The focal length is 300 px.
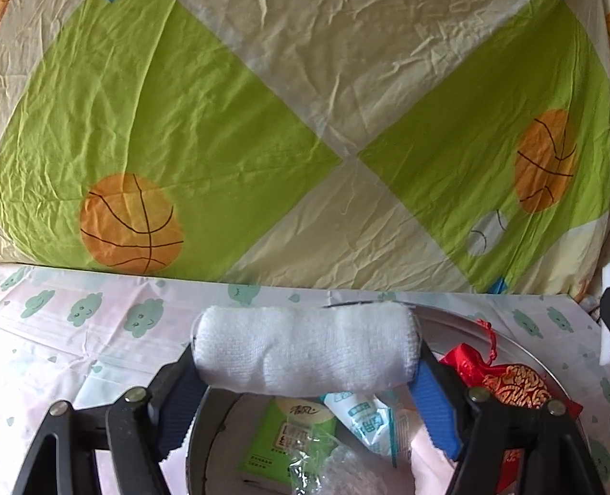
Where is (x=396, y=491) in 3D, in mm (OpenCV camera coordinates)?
(60, 160, 136)

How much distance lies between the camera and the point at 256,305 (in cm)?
33.2

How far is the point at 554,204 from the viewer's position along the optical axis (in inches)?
12.54

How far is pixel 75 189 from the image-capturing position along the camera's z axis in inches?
10.33

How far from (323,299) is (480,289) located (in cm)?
24.7

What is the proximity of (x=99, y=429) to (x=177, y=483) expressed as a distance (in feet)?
0.456

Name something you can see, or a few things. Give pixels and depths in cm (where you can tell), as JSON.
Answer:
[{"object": "rolled white towel", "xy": [268, 349], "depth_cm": 9.0}, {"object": "basketball-print sheet", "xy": [268, 123], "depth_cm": 25.8}, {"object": "green packet", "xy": [287, 440], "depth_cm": 15.3}, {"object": "round metal basin", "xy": [527, 353], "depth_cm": 18.0}, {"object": "clear plastic bag", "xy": [340, 488]}, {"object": "cloud-print tablecloth", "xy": [76, 325], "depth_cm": 25.7}]

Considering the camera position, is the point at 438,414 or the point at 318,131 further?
the point at 318,131

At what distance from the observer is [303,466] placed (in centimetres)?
12.1

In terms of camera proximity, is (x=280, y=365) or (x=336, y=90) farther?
(x=336, y=90)

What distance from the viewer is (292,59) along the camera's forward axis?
0.228 metres

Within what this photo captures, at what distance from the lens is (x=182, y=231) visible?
1.029 feet

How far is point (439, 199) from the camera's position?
0.329 m

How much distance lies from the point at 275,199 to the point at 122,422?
0.883 ft

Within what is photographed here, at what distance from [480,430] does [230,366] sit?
7.8 cm

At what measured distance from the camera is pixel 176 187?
280mm

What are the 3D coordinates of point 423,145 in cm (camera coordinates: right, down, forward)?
(13.0, -11.3, 29.0)

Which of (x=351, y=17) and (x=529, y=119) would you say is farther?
(x=529, y=119)
